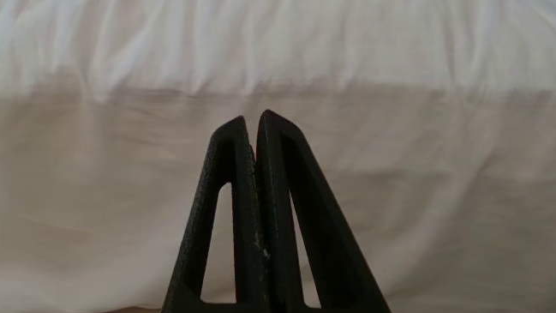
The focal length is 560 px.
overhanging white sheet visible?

Yes

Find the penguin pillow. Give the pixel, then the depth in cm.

No penguin pillow in view, so I can't say.

